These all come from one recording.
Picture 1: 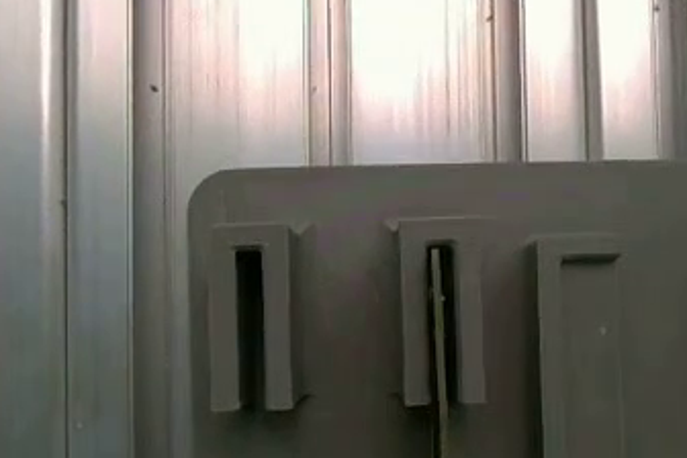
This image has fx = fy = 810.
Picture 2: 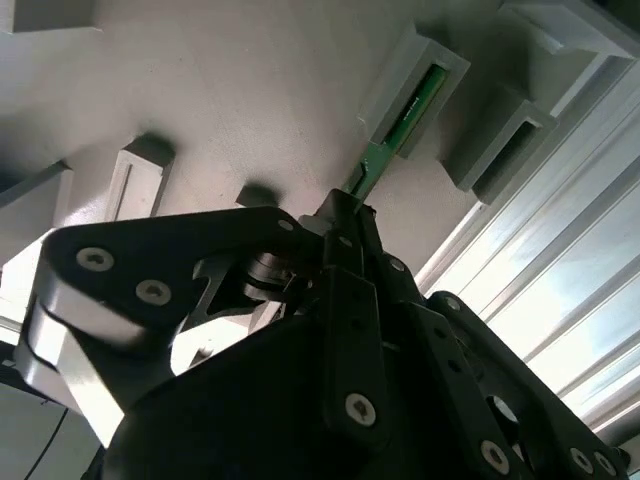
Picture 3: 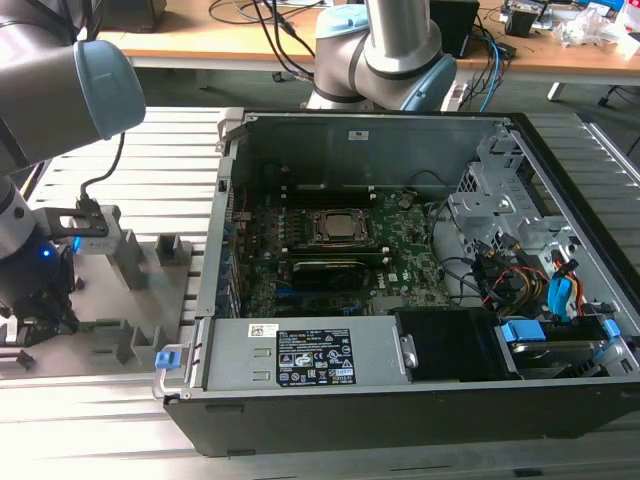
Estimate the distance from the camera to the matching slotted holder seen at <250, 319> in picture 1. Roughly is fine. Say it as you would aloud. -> six inches
